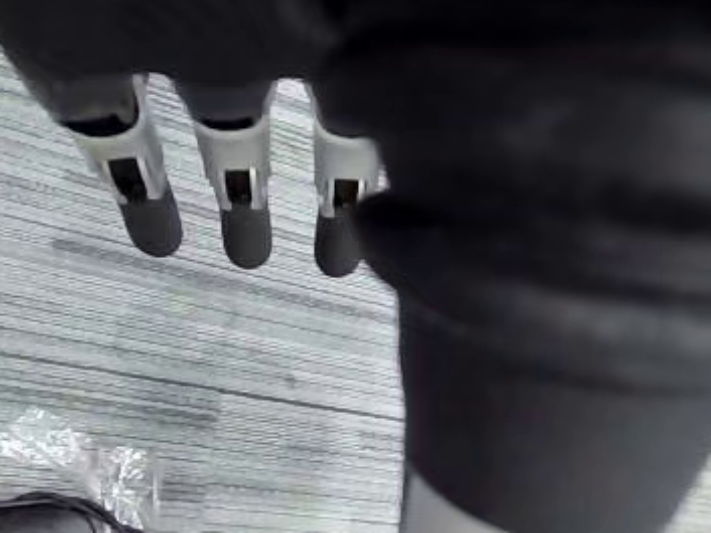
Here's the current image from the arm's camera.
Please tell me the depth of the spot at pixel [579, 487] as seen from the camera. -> 2.2in.
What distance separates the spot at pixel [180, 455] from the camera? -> 21.2in.
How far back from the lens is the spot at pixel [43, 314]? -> 20.6in.
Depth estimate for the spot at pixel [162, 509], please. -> 20.5in.
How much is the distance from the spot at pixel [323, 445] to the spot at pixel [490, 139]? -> 23.0in.
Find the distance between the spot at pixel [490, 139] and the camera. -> 2.0in.
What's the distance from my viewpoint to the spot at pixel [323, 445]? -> 23.6in.
